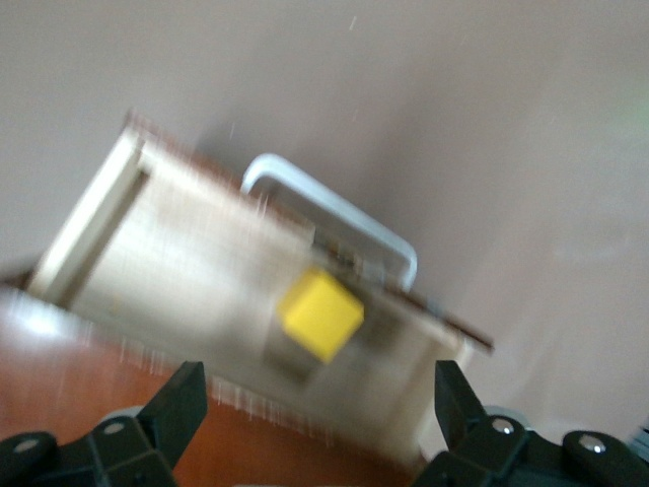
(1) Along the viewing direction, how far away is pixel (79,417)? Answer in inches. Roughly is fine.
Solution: roughly 9 inches
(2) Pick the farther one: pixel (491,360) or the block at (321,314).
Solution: pixel (491,360)
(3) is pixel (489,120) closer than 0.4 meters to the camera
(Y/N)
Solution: N
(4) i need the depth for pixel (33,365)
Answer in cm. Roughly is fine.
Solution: roughly 22 centimeters
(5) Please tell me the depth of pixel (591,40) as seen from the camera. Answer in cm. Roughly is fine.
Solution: roughly 55 centimeters
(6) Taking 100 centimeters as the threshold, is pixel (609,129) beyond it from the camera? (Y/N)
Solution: N
